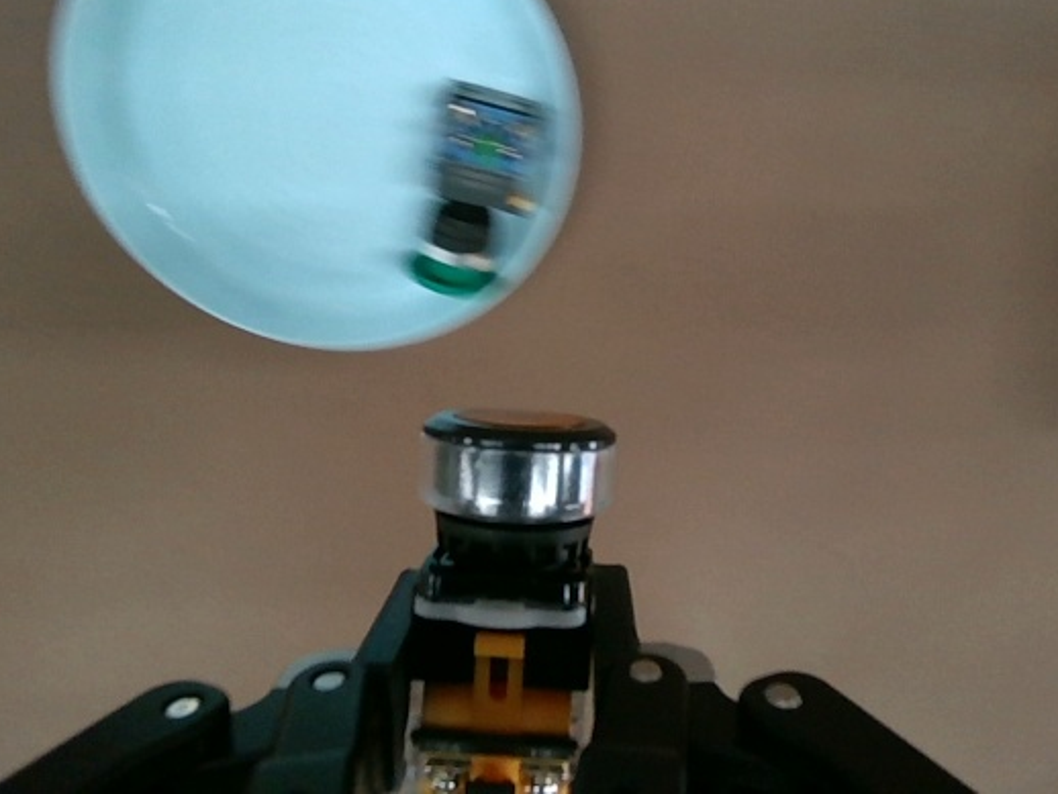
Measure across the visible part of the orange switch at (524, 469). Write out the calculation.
Actual size ≈ 3.1 cm
Edge pixels: (431, 467), (608, 471)
Size in the image = √((608 − 431)² + (471 − 467)²) = 177 px
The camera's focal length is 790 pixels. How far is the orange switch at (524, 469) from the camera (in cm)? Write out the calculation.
Distance = focal length × actual size ÷ size in the image = 790 × 3.1 ÷ 177 = 13.8 cm
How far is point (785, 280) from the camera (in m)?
0.364
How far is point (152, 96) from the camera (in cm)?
29.4
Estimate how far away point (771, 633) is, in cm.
48.1
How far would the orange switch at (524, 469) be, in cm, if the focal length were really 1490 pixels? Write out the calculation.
Distance = focal length × actual size ÷ size in the image = 1490 × 3.1 ÷ 177 = 26.1 cm
